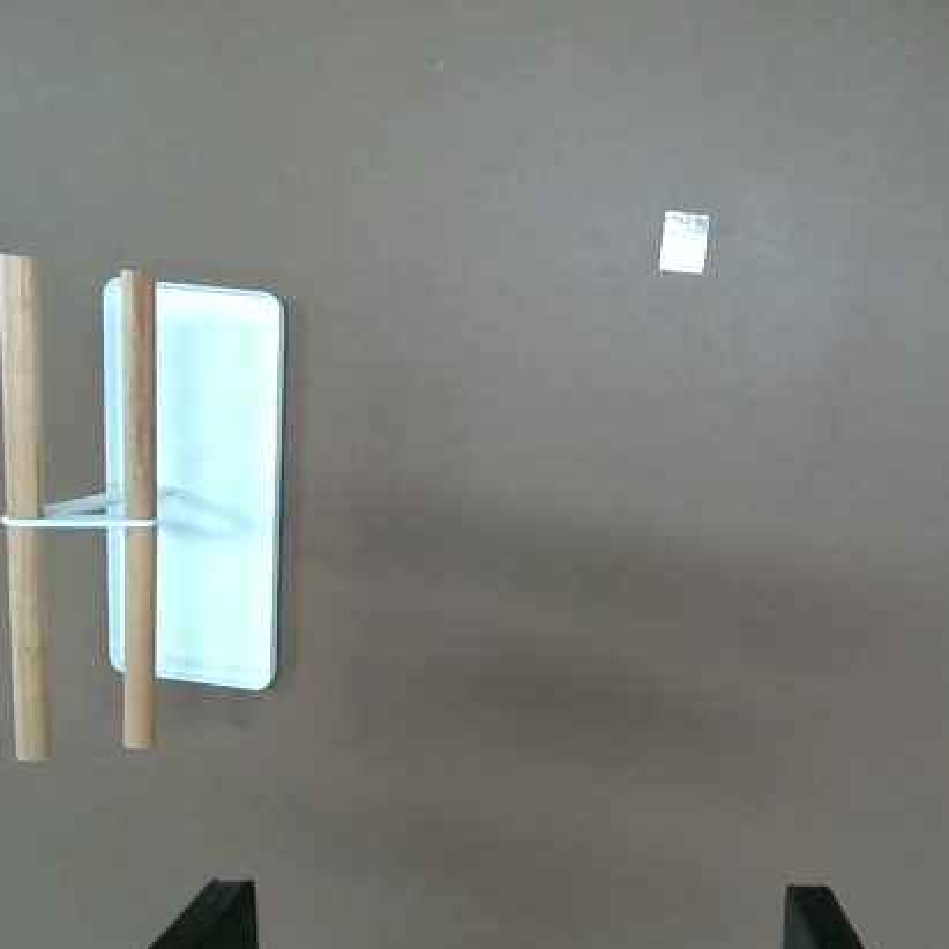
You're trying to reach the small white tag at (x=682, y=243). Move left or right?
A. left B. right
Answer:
B
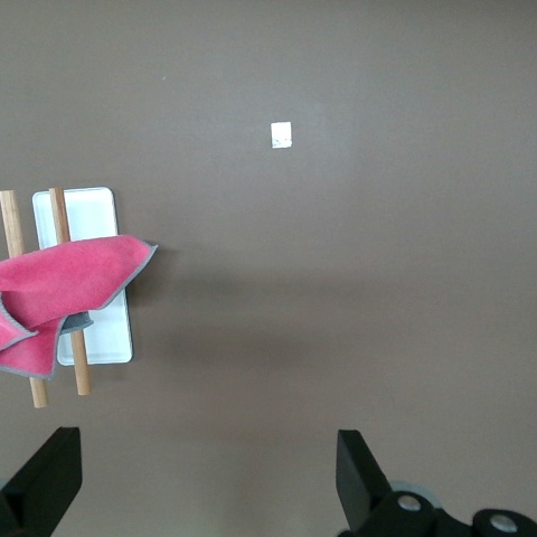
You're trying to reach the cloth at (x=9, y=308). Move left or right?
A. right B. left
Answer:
B
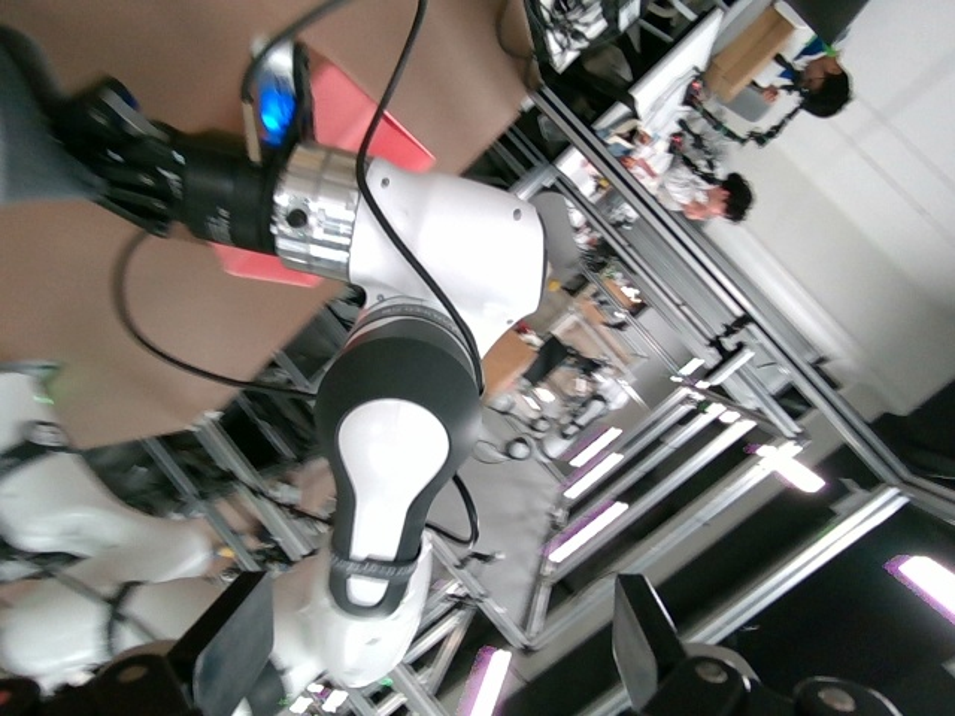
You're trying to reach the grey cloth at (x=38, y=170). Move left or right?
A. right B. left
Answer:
B
